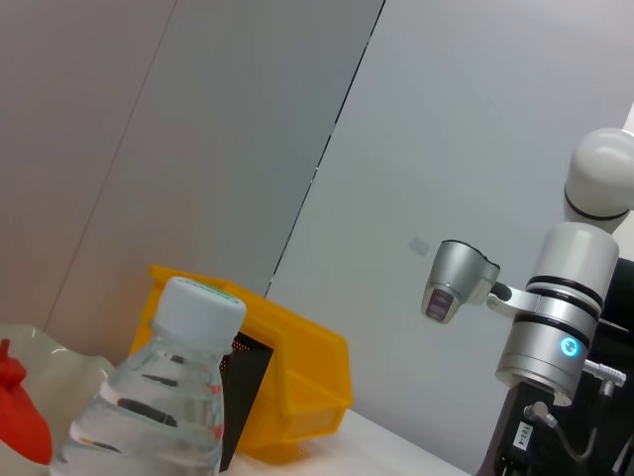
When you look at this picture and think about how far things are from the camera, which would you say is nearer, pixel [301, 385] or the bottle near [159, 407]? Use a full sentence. Of pixel [301, 385] and the bottle near [159, 407], the camera is closer to the bottle near [159, 407].
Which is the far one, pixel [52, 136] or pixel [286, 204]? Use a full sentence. Of pixel [52, 136] and pixel [286, 204], the more distant from the viewpoint is pixel [286, 204].
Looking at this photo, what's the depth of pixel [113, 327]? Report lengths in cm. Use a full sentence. The distance between the lens and pixel [113, 327] is 68.1 cm.
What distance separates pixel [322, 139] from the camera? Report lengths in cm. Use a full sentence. The range from the camera to pixel [322, 139] is 94.4 cm.
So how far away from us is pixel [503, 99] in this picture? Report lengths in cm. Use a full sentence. Looking through the camera, pixel [503, 99] is about 88.6 cm away.
